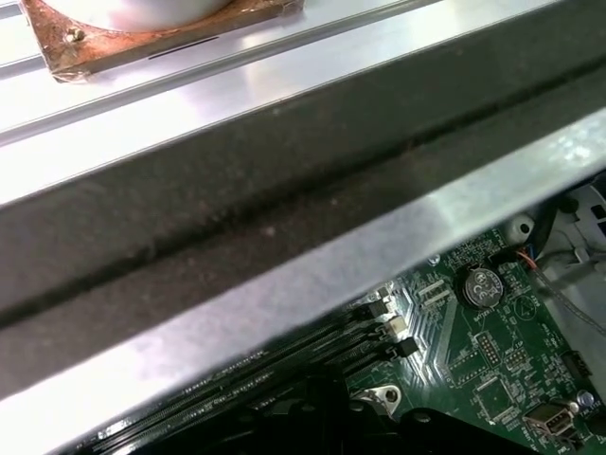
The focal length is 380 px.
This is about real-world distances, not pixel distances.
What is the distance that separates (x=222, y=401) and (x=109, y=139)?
0.504 ft

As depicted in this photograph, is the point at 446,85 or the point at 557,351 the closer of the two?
the point at 446,85

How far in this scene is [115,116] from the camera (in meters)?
0.213

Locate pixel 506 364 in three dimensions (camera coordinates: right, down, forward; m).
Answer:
(0.100, 0.066, 0.184)

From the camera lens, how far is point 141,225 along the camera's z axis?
29 mm

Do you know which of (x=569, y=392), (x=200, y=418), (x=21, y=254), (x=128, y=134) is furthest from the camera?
(x=128, y=134)

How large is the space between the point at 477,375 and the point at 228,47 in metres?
0.233

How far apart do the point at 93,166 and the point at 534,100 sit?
219mm

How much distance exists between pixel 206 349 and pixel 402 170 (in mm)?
23

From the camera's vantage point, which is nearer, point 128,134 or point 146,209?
point 146,209

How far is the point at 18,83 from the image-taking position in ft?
0.691

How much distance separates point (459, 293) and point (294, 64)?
16.9 centimetres

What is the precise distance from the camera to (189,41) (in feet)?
0.750

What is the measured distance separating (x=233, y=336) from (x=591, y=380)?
9.06 inches

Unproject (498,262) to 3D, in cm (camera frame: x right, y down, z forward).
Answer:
(10.2, 1.6, 19.5)

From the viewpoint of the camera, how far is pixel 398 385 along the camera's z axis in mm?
174

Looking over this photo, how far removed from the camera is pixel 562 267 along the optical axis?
21.7cm

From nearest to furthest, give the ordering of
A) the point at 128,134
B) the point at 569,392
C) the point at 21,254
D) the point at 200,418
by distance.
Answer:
1. the point at 21,254
2. the point at 200,418
3. the point at 569,392
4. the point at 128,134

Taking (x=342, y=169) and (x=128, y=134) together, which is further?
(x=128, y=134)

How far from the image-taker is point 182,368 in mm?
28

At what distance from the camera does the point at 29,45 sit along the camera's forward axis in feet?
0.712

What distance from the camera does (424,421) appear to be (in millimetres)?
91

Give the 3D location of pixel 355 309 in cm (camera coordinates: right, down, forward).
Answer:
(2.5, 3.7, 17.8)
